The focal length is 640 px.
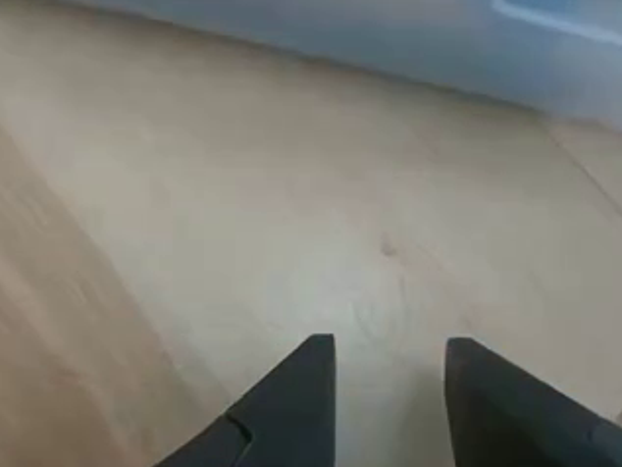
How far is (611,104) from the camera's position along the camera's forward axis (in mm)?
133

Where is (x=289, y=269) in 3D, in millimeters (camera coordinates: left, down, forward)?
(4, 7, 121)

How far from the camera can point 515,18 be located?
0.11m

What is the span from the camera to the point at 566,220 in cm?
13.4

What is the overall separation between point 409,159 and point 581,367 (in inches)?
2.13

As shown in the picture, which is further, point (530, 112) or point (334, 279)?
point (530, 112)

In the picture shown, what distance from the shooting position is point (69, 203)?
4.73 inches

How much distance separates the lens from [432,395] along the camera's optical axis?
4.51 inches

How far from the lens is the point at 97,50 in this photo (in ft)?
0.44

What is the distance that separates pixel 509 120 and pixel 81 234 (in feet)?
0.31

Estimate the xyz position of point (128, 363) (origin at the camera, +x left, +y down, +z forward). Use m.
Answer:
(0.031, 0.022, 0.110)

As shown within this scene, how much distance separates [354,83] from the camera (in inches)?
5.54

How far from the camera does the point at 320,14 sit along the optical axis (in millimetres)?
122

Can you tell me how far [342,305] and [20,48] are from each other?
0.274 feet

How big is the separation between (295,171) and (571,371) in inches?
2.63

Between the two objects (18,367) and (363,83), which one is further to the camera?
(363,83)

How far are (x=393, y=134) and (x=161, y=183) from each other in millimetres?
49

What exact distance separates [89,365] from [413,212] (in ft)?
0.22

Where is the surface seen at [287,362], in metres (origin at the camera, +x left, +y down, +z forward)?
(0.003, 0.019, 0.093)

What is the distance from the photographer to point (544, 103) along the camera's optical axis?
0.14m

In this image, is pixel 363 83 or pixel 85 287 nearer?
pixel 85 287
